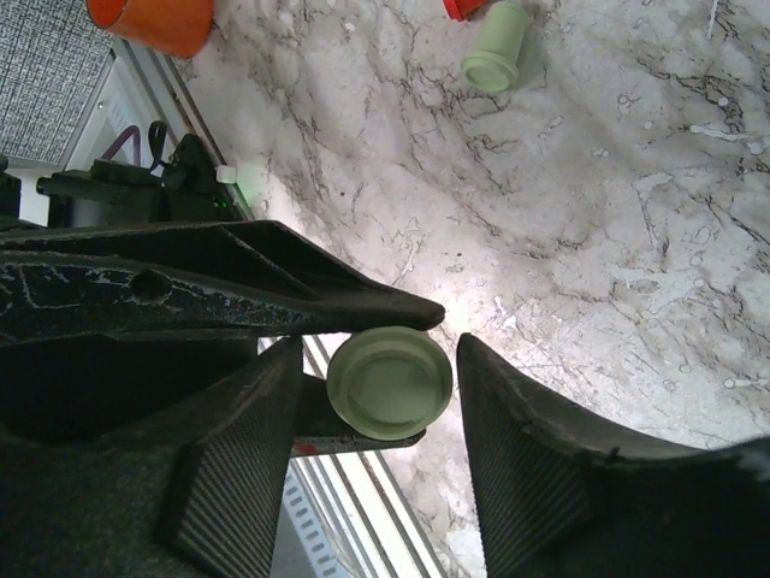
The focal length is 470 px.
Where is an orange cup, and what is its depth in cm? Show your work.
Pixel: (175, 27)
Opposite edges: (106, 28), (209, 28)
Size in the image = 209 - 106 = 103 px
True size ~ 9.2 cm
Depth = focal length * true size / size in the image = 470 * 9.2 / 103 = 42.0 cm
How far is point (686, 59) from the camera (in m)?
0.248
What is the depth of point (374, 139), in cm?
36.3
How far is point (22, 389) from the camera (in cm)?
12.2
